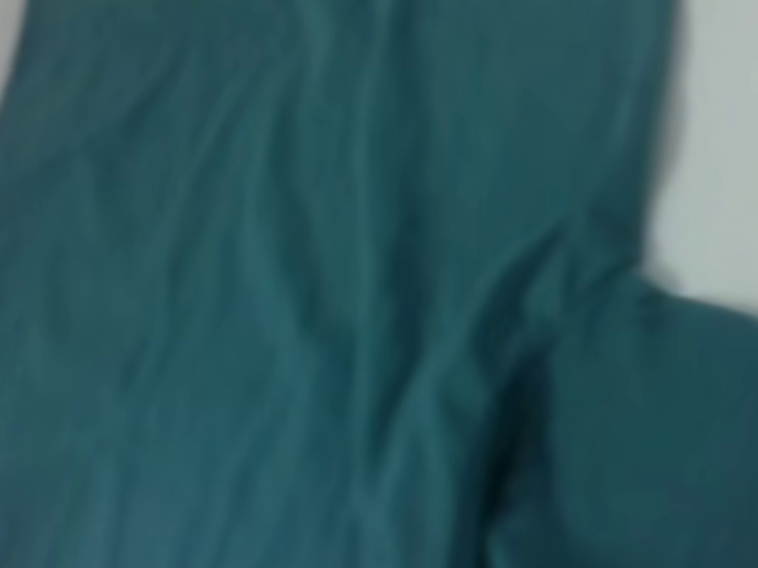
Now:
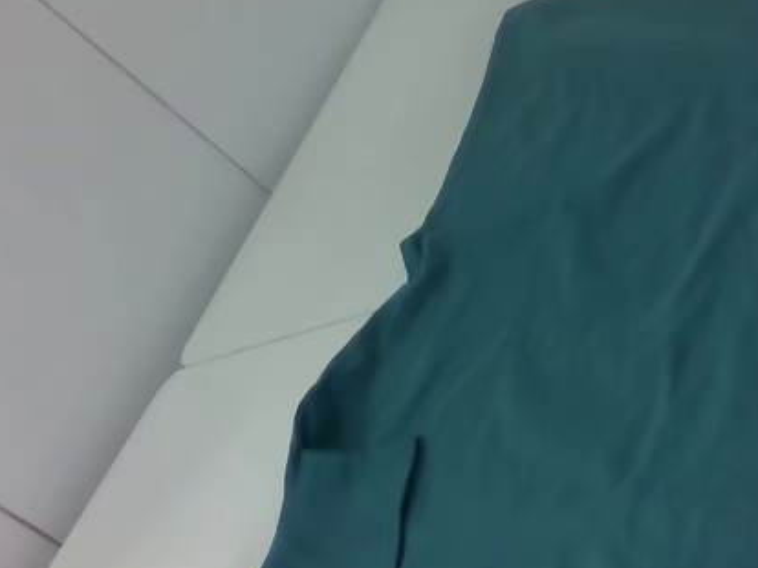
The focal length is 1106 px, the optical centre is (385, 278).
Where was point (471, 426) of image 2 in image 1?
[5, 375]
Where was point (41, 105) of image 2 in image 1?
out of view
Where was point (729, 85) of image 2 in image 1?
[217, 19]
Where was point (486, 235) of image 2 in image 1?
[20, 188]
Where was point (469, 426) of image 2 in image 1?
[3, 375]
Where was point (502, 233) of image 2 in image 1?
[34, 184]
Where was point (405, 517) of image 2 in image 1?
out of view
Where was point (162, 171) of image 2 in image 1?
out of view
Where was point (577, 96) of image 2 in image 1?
[98, 42]
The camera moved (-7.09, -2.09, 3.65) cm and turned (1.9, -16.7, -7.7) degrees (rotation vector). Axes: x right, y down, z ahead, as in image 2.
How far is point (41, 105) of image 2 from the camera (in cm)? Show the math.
Match in image 1: out of view, so can't triangulate
Depth ~ 98.9 cm
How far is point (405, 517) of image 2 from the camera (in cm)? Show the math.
Match in image 1: out of view, so can't triangulate
Depth ~ 54.4 cm
